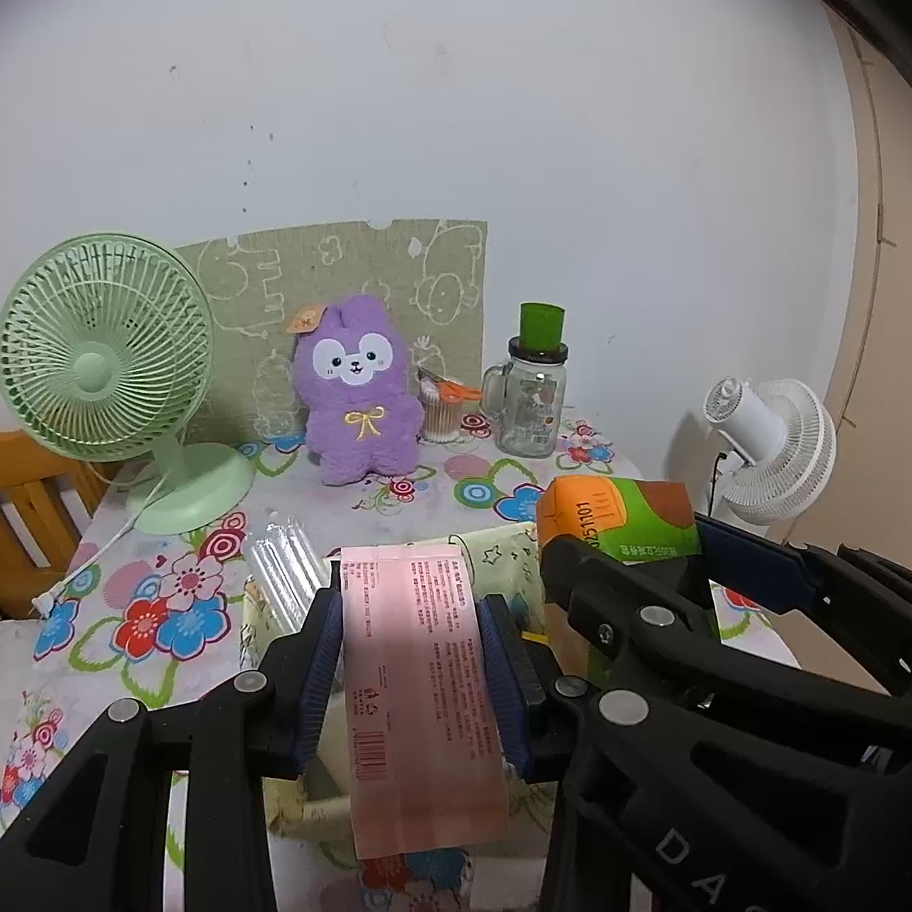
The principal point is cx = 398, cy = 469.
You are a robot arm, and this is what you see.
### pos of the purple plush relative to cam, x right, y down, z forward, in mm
(-59, -142, 461)

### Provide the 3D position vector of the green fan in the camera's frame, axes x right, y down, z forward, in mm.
(-235, -128, 262)

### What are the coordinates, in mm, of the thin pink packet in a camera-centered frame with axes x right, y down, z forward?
(5, 65, 92)

